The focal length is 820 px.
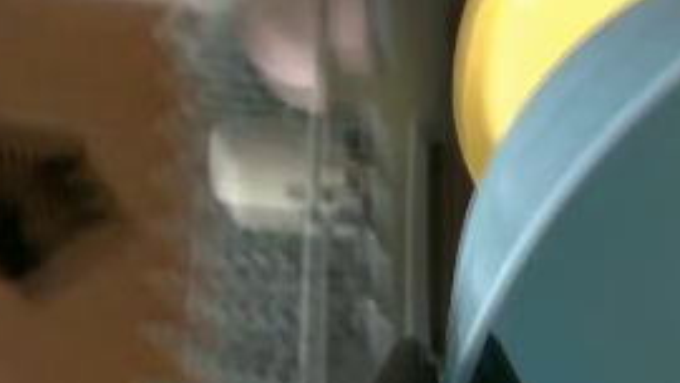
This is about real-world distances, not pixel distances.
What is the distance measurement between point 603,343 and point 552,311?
1.1 centimetres

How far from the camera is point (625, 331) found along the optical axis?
4.62 inches

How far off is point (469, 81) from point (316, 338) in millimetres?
176

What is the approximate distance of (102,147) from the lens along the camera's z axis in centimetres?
111.5

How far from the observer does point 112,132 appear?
1124 mm

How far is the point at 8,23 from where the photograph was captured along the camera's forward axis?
3.612 ft

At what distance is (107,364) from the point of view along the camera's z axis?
1.075 metres

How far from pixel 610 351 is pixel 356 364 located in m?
0.381

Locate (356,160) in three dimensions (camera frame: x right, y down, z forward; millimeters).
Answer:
(12, -20, 511)

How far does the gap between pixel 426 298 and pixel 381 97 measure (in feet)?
0.420

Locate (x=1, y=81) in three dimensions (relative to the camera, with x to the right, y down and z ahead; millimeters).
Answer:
(-427, -142, 1086)

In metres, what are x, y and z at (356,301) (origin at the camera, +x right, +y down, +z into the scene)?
(0.011, 0.064, 0.498)

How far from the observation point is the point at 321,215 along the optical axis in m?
0.496

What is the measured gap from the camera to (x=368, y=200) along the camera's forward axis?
51.1 centimetres

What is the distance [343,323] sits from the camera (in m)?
0.492

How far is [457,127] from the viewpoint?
0.495 metres
